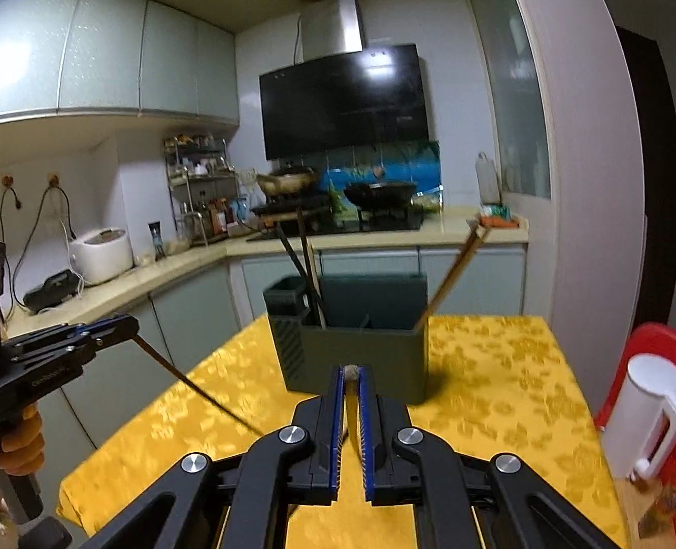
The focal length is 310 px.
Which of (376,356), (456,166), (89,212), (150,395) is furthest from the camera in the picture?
(456,166)

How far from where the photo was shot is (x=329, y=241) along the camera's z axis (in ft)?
3.767

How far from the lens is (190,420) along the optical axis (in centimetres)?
39.3

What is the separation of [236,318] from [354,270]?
605 millimetres

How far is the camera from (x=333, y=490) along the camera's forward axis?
6.0 cm

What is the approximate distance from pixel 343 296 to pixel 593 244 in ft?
2.317

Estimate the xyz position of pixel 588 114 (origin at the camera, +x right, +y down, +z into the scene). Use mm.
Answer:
(631, -434, 528)

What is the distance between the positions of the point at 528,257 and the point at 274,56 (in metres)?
1.711

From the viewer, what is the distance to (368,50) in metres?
1.250

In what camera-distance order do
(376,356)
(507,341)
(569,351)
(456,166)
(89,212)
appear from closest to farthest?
(376,356) → (507,341) → (569,351) → (89,212) → (456,166)

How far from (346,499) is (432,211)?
146.6 cm

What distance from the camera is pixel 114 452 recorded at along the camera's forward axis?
0.311 meters

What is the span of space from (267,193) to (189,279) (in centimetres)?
54.3

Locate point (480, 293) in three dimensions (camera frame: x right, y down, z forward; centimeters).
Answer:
(50.6, 6.2, 102.8)

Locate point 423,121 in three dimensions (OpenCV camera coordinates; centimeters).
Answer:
(38.8, -72.2, 129.7)

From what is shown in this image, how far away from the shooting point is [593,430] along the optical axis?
249 millimetres

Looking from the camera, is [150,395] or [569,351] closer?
[569,351]

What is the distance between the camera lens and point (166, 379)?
36.63 inches

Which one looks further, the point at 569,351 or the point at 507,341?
the point at 569,351

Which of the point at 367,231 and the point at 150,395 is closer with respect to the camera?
the point at 150,395

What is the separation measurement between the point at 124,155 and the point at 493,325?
155.6 centimetres

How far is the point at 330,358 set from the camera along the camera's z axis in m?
0.402

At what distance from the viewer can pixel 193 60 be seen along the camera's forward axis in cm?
123.4
